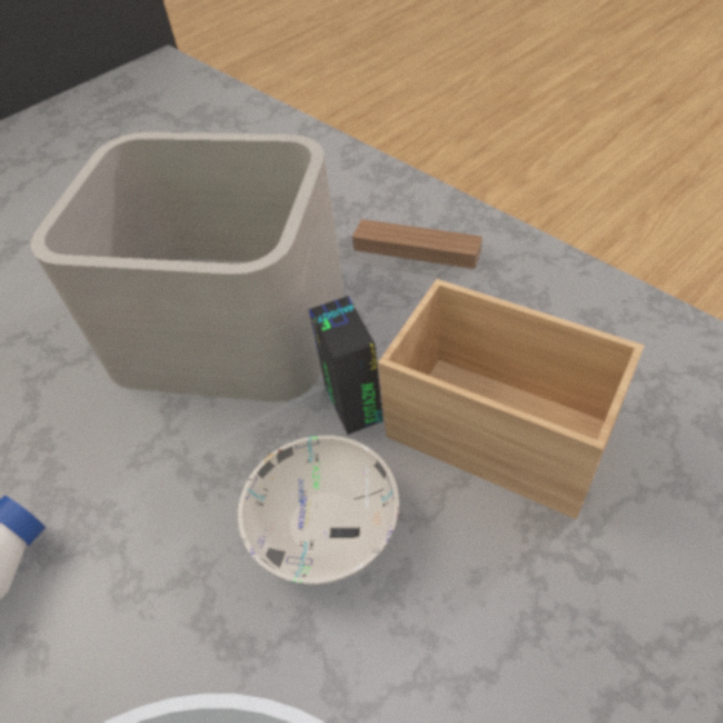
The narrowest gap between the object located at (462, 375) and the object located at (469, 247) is 9 centimeters.
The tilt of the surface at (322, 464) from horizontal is 41 degrees.
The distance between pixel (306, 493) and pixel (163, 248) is 25 centimeters.
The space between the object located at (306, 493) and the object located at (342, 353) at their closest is 2 centimeters.
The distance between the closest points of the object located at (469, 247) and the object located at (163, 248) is 3 centimeters.
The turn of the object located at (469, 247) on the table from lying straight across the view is 19 degrees.
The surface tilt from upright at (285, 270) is 0 degrees.
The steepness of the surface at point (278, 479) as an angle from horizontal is 45 degrees.
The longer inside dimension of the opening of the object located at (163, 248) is 15 centimeters.
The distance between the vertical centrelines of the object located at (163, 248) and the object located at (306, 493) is 19 centimeters.
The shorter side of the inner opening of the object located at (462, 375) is 7 centimeters.
